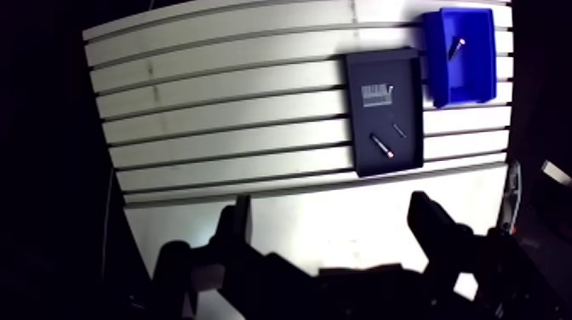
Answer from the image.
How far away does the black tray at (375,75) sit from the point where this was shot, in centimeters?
Approximately 50.6 centimetres.
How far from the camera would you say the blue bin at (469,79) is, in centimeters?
Approximately 50.2 centimetres.
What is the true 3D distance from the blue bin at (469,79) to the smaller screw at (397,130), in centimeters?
Straight line: 17.3 centimetres.
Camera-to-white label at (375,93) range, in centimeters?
The white label at (375,93) sits about 51.7 centimetres away.
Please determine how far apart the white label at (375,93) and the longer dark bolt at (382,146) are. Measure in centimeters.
About 9.3 centimetres.
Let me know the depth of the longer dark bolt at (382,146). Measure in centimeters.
54.0 centimetres.
